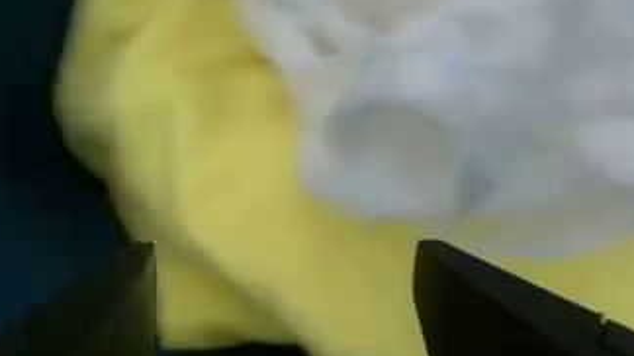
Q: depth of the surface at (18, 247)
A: Roughly 20.5 cm from the viewpoint.
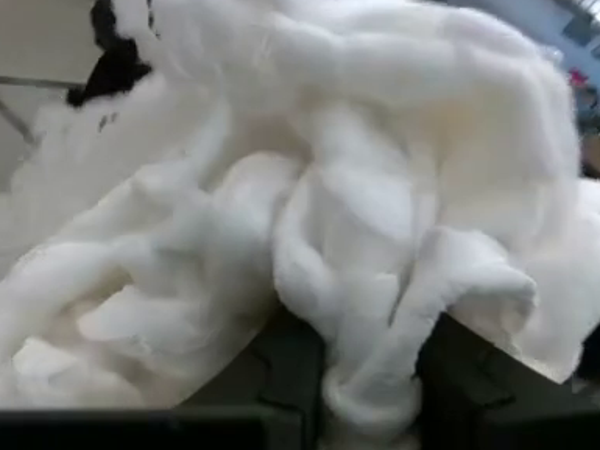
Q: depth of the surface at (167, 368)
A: Roughly 9.1 cm from the viewpoint.
